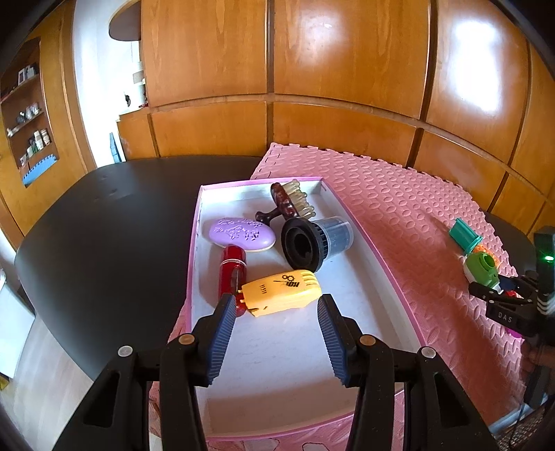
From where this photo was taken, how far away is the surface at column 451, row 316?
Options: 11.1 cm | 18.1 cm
18.1 cm
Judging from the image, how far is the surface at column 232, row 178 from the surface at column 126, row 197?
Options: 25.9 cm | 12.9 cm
25.9 cm
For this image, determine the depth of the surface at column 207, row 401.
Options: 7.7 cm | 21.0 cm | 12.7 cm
12.7 cm
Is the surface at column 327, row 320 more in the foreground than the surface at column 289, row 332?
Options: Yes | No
Yes
